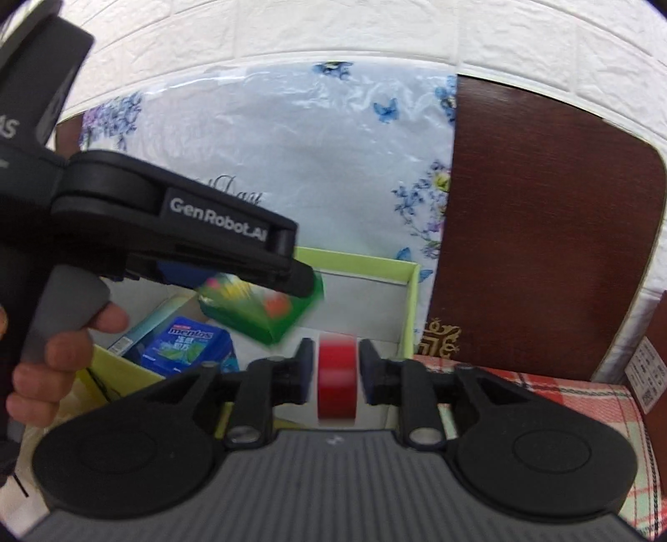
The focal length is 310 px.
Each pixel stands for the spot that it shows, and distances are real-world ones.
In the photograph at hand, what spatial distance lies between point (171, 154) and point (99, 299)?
0.241 meters

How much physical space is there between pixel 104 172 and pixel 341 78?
0.195 m

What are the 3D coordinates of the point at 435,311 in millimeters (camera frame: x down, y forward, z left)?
(37, 265, -90)

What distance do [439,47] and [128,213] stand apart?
9.53 inches

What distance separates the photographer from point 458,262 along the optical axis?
238mm

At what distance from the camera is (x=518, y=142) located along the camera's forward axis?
18.3 cm

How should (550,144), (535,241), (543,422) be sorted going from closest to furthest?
(543,422), (550,144), (535,241)

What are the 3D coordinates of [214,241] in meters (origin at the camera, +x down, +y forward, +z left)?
(-0.008, 0.089, 0.036)

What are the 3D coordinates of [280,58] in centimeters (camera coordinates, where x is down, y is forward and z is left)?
(-18.9, 22.9, 4.8)

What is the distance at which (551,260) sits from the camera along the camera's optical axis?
0.208 meters

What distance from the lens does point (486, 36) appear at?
0.170 metres

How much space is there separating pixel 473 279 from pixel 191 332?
226 mm

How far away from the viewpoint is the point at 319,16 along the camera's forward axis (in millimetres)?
201

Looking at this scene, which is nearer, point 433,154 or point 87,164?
point 87,164

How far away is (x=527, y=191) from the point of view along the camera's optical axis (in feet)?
0.640

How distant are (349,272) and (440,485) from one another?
0.718 feet

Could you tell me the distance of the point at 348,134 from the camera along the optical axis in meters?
0.221

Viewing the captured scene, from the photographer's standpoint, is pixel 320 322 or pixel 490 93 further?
pixel 320 322

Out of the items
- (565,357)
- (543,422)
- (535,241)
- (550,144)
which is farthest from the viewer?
(565,357)

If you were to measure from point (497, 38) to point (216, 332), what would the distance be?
31.5 cm

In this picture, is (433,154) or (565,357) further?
(565,357)

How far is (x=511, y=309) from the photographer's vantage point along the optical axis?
238 mm

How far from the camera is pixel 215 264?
10.8 centimetres
